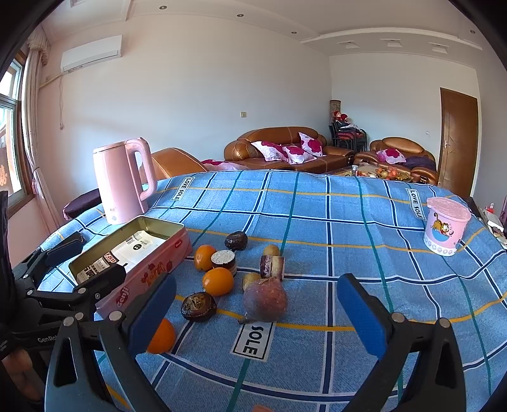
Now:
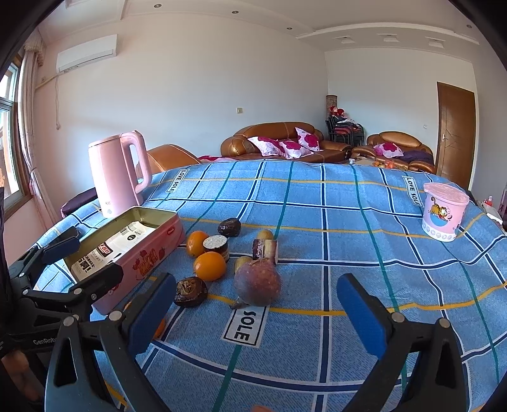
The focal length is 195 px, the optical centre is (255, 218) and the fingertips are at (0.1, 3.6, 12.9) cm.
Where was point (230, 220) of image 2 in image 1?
[237, 234]
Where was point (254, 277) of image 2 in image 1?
[263, 296]
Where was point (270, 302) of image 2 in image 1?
[277, 318]
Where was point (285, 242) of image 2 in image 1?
[291, 257]
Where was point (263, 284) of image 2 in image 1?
[272, 303]
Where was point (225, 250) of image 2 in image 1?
[232, 265]
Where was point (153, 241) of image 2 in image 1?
[161, 254]
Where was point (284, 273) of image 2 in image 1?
[290, 289]
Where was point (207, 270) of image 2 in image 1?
[215, 285]
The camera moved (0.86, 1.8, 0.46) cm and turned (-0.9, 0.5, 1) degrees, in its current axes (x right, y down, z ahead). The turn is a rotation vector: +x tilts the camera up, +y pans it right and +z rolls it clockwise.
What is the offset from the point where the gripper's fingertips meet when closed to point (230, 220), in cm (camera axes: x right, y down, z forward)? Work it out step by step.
Match in image 1: (237, 234)
Lens distortion: small
With the camera's turn undone = (237, 234) rotated by (0.9, -0.5, -1) degrees = (236, 231)
Disparity in y = 231 - 220 = 11 px
Pixels from centre = 231 - 218 = 13 px
Depth = (focal length * move down - pixels from centre * move ahead) / disparity = (195 * 1.8 - 13 * 0.46) / 11 = (351 - 5.98) / 11 = 345.02 / 11 = 31.4 cm
Right of the camera = (x - centre x) * depth / focal length = (230 - 255) * 31.4 / 195 = -4.0 cm
Down from the camera = (y - centre y) * depth / focal length = (220 - 218) * 31.4 / 195 = 0.3 cm
Offset = (right, down, depth) - fingertips = (-4.0, 0.3, 31.4) - (0.1, 3.6, 12.9) = (-4.1, -3.3, 18.5) cm
Between the fingers? no
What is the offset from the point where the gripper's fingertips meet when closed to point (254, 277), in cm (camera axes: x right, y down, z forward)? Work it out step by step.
Match in image 1: (263, 296)
Lens distortion: too large to triangulate
Estimated depth ~ 17.4 cm
Right of the camera ~ -0.1 cm
Down from the camera ~ 5.5 cm
Offset = (right, down, depth) - fingertips = (-0.1, 5.5, 17.4) - (0.1, 3.6, 12.9) = (-0.2, 1.9, 4.5) cm
Between the fingers? no
